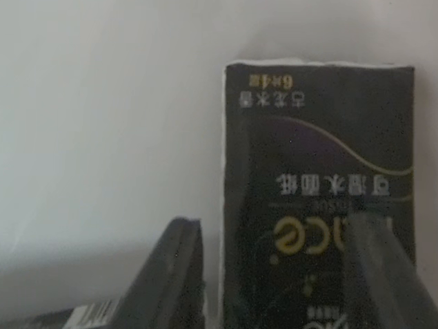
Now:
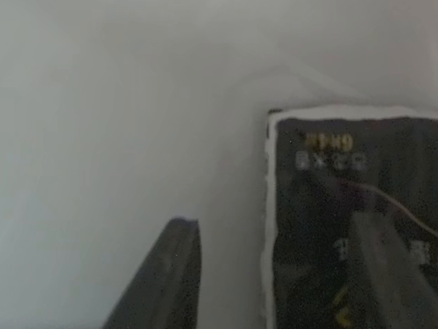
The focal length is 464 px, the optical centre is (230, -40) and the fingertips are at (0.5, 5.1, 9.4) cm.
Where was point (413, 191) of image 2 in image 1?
[350, 129]
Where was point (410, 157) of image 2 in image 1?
[348, 100]
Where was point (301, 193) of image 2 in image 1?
[244, 128]
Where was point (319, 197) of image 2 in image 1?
[261, 131]
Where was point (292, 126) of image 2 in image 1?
[238, 70]
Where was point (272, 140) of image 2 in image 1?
[223, 84]
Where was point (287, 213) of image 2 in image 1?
[233, 146]
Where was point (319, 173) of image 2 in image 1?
[261, 111]
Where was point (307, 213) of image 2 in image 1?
[249, 145]
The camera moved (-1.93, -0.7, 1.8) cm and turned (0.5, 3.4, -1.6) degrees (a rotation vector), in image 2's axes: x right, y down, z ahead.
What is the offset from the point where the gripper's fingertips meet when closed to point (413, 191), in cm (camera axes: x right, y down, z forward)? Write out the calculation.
Same point in image 1: (350, 129)
Lens distortion: small
Corrected for the turn = (350, 129) rotated by (-0.5, -3.4, 1.6) degrees = (317, 134)
Shift in x = 317 - 413 = -96 px
Pixels from centre = 317 - 230 = 87 px
Depth = (focal length * move right - pixels from centre * move ahead) / shift = (464 * (-1.93) - 87 * 1.8) / (-96) = (-895.52 - 156.6) / (-96) = -1052.12 / (-96) = 11.0 cm
Right of the camera ≈ 4.3 cm
Down from the camera ≈ 5.0 cm
From the fingertips = (right, down, depth) - fingertips = (4.3, 5.0, 11.0) - (0.5, 5.1, 9.4) = (3.8, -0.1, 1.6) cm
Would the fingertips close on that exact spot? maybe
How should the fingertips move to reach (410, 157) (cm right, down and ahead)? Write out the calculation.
Same point in image 1: (348, 100)
Lens distortion: small
Corrected for the turn = (348, 100) rotated by (-0.5, -3.4, 1.6) degrees = (315, 105)
Shift in x = 315 - 410 = -95 px
Pixels from centre = 315 - 230 = 85 px
Depth = (focal length * move right - pixels from centre * move ahead) / shift = (464 * (-1.93) - 85 * 1.8) / (-95) = (-895.52 - 153) / (-95) = -1048.52 / (-95) = 11.0 cm
Right of the camera ≈ 4.3 cm
Down from the camera ≈ 4.4 cm
From the fingertips = (right, down, depth) - fingertips = (4.3, 4.4, 11.0) - (0.5, 5.1, 9.4) = (3.8, -0.7, 1.6) cm
Would the fingertips close on that exact spot? no
